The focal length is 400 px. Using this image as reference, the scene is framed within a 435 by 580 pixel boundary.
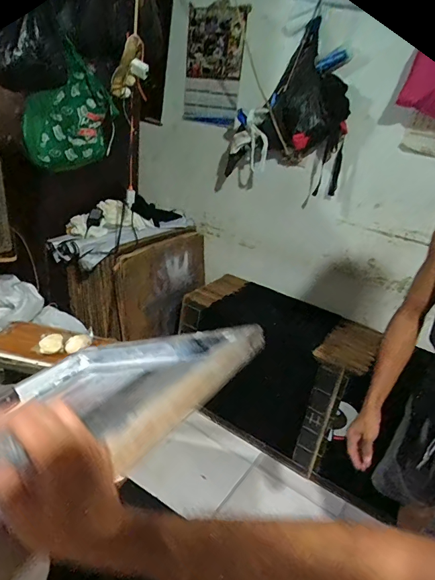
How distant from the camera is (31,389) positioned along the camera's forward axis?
79.4 centimetres

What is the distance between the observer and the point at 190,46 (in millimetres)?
1879

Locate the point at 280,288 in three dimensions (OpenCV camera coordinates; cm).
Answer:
(32.7, -0.9, 209.6)

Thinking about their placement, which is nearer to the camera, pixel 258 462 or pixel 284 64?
pixel 284 64

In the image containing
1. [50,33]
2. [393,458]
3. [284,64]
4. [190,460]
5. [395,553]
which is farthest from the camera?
[190,460]

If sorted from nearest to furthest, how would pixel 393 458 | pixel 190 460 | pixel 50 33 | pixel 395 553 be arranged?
pixel 395 553 → pixel 393 458 → pixel 50 33 → pixel 190 460

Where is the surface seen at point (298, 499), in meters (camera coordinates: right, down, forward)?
(0.338, 0.875, 1.677)

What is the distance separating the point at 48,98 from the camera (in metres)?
1.370

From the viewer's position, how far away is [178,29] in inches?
74.02

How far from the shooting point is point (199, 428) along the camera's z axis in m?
1.967

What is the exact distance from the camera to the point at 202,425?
6.538 ft

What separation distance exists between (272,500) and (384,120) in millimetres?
1535

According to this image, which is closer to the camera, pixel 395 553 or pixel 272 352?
pixel 395 553

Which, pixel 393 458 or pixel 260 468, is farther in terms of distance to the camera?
pixel 260 468

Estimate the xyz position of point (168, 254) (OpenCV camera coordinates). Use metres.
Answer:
(-0.242, -0.176, 2.002)

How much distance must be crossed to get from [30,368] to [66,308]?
25.02 inches

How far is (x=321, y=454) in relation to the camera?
1704mm

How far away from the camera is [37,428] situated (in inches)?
12.74

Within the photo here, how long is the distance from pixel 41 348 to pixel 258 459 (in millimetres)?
1081

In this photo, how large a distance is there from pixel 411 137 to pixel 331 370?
0.921 m

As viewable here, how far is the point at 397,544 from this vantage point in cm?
29.7

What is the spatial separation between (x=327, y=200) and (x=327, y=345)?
25.04 inches

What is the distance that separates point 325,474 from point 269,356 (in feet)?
1.854
